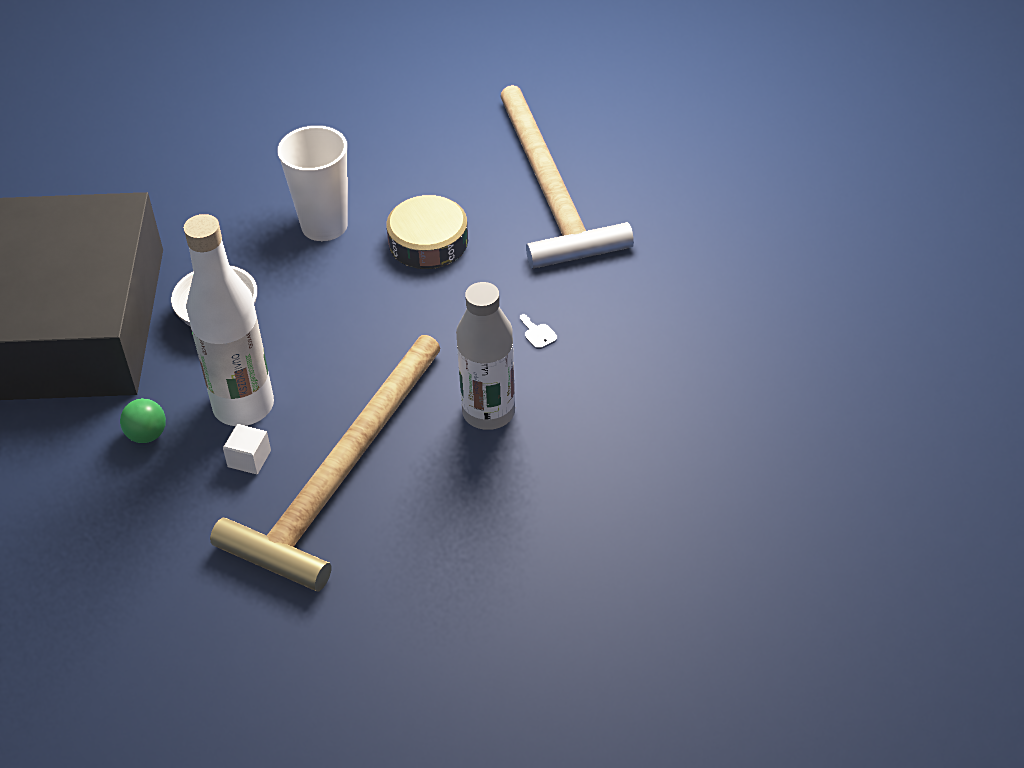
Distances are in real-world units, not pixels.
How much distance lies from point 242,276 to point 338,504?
300 millimetres

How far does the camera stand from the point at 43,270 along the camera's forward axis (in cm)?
150.5

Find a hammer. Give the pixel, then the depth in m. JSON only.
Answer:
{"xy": [324, 482], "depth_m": 1.394}

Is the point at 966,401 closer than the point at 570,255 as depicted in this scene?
Yes

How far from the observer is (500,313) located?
1.379 metres

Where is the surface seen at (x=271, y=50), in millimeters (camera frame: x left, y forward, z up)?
(294, 1877, 408)

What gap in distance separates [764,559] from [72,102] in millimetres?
1002

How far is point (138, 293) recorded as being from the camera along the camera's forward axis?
1523 millimetres

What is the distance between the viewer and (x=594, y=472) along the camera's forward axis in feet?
4.673

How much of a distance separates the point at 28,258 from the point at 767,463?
2.452 feet

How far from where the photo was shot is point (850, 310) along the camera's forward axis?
1.556 m

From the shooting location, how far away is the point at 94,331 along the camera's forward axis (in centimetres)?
144.7

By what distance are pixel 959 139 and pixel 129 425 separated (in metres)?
0.964

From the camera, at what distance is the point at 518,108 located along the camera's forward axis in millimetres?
1748

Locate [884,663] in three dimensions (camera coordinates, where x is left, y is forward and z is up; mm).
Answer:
(-311, 1281, -233)

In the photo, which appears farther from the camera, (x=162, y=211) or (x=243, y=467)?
(x=162, y=211)

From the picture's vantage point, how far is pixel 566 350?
152.9 cm

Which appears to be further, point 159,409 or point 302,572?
point 159,409
